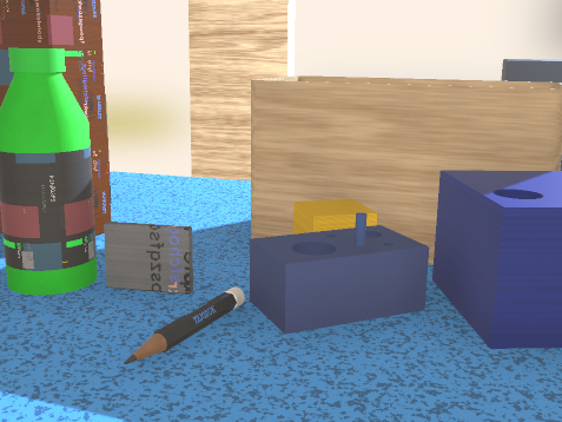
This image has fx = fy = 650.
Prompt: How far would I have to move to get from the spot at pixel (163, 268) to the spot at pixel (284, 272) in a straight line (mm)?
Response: 92

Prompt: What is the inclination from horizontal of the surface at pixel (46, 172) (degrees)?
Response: 90

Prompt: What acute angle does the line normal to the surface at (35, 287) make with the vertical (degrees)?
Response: 90

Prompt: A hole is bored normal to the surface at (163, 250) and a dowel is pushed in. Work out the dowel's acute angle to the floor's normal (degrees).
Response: 90

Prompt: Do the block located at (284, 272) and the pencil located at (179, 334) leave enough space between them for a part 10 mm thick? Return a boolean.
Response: False

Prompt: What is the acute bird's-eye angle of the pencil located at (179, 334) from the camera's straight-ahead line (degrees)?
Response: 28

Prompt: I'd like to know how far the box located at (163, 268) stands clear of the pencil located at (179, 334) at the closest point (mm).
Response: 27

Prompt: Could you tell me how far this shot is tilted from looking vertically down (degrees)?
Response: 76

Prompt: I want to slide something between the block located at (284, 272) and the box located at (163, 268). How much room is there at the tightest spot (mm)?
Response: 37

